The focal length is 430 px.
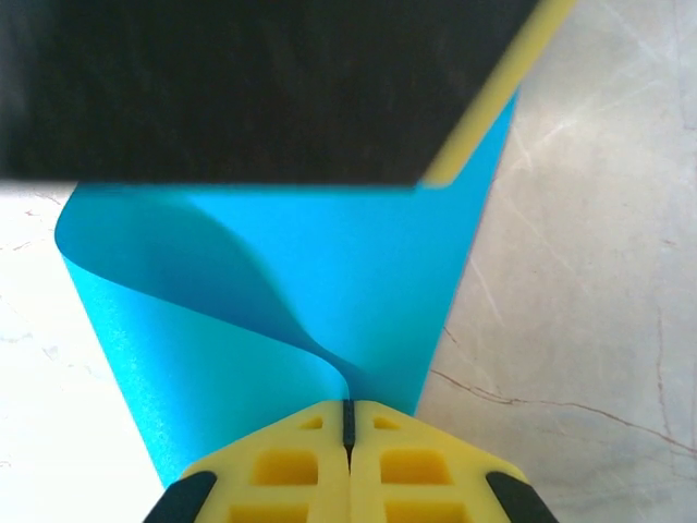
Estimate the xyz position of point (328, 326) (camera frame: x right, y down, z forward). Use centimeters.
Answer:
(-0.3, 1.4, 9.3)

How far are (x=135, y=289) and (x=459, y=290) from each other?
0.074 metres

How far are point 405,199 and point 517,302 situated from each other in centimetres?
2.9

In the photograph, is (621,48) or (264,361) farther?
(264,361)

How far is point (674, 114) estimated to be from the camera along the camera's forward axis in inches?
2.82

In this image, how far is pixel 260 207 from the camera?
0.095 m

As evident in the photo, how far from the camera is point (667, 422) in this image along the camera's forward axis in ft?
0.248

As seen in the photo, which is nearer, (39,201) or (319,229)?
(319,229)

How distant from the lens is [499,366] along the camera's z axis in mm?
84

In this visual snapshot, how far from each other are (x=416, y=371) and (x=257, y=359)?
36 millimetres

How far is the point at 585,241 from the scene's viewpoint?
0.077 m

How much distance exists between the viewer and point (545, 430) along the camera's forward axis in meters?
0.082

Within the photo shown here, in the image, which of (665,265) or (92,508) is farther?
(92,508)

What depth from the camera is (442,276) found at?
0.085 m

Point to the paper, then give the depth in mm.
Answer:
(327, 283), 92 mm

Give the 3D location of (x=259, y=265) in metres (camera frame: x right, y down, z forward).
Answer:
(-0.019, 0.001, 0.096)

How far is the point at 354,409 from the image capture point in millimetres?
84

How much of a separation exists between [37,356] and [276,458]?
97 millimetres
